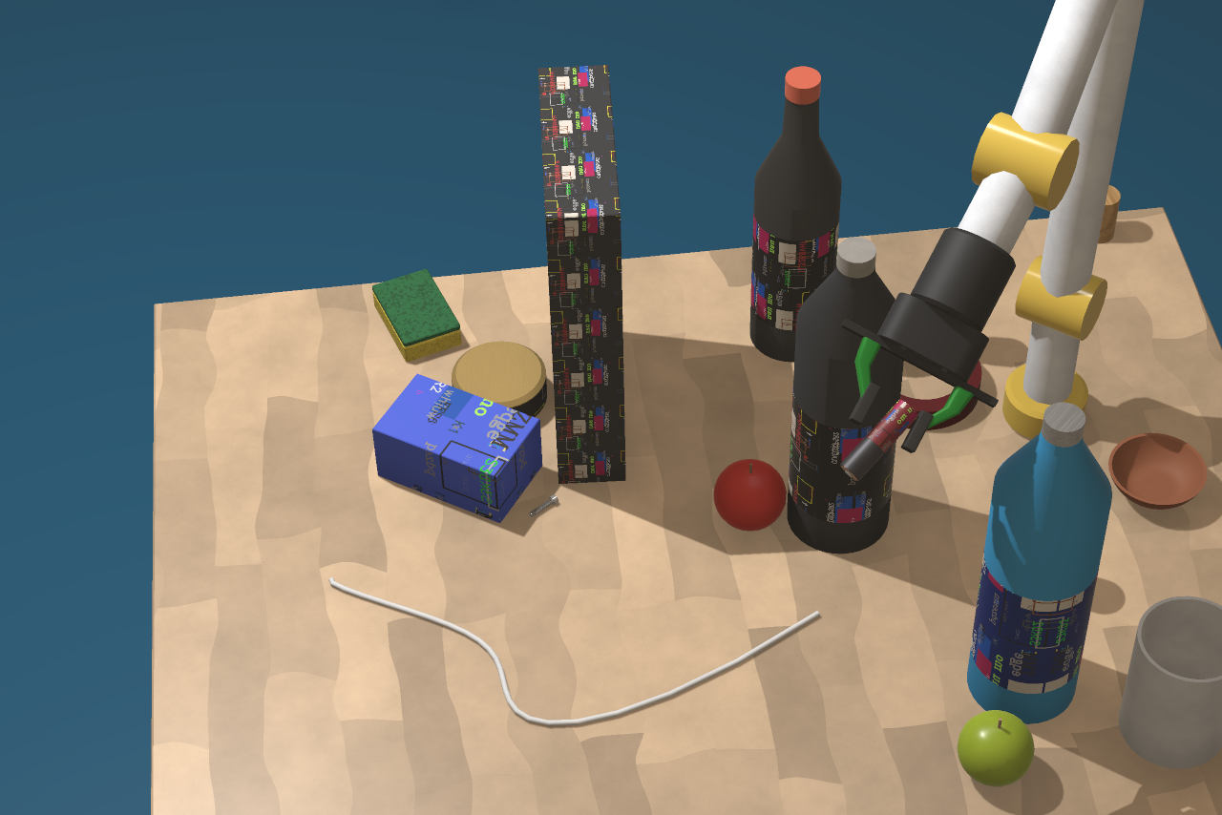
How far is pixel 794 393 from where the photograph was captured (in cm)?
203.6

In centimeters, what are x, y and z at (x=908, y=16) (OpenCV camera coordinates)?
(43.2, -56.9, 362.6)

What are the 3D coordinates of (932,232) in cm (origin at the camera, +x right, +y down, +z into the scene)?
(31.0, -16.9, 240.5)

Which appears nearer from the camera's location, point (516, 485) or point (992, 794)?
point (992, 794)

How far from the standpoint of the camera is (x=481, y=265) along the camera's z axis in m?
3.27

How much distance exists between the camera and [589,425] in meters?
2.13

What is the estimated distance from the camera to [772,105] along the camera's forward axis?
3491 millimetres

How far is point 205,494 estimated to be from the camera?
2185 millimetres

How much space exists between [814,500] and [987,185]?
14.96 inches

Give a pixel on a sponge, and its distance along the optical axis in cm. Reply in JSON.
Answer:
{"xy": [416, 315], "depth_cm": 229.9}

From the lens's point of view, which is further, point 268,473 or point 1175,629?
point 268,473

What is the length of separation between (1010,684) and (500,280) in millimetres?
673

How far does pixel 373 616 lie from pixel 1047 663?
558mm

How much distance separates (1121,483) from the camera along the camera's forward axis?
2.16m

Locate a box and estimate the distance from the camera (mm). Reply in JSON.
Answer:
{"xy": [583, 272], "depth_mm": 2005}

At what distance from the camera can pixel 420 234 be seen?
3.32 metres

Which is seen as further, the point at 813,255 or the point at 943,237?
the point at 813,255

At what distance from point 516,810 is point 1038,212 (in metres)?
1.63

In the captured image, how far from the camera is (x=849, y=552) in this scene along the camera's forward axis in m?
2.12
